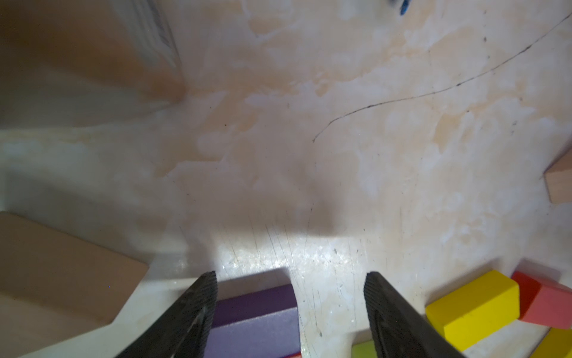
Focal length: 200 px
> How far should the hand move laterally to line up with the yellow block seen at (481, 307)? Round it.
13 centimetres to the right
> What is the up/down distance the TCP must travel in the tool frame to align with the purple block seen at (255, 330)? Round it.
2 centimetres down
> Up or down, and how much, to bring the fingers in line with the yellow block seen at (481, 307) in the wrist camera picture? Round it.
5 centimetres down
